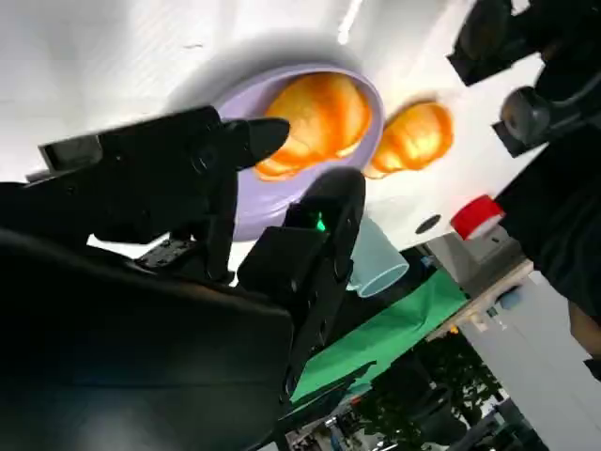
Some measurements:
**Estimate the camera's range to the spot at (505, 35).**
approx. 203 millimeters

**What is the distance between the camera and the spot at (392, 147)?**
approx. 359 millimeters

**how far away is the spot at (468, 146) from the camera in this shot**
approx. 502 millimeters

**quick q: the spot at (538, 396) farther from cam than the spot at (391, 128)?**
yes

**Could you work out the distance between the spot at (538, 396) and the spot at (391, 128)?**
approx. 2515 millimeters

